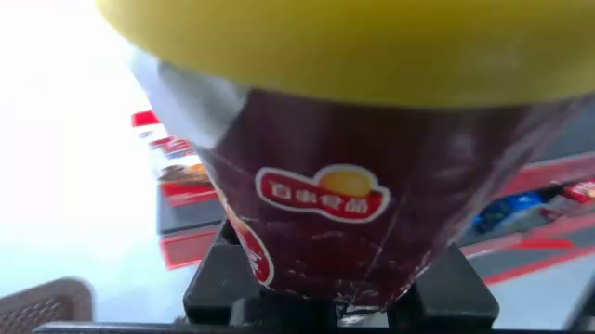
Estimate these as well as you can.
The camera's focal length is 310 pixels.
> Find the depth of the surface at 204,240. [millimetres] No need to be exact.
Its depth is about 375 mm.
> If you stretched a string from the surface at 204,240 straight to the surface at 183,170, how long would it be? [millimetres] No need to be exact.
That's roughly 92 mm.
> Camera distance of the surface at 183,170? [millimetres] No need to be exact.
The surface at 183,170 sits about 345 mm away.
